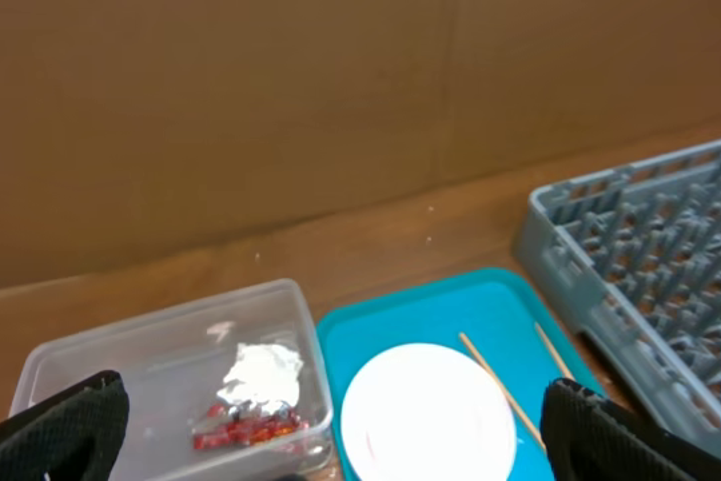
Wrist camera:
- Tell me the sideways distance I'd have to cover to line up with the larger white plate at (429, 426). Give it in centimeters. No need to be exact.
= right 10
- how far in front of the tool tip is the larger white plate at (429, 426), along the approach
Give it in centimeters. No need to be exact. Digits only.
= 27
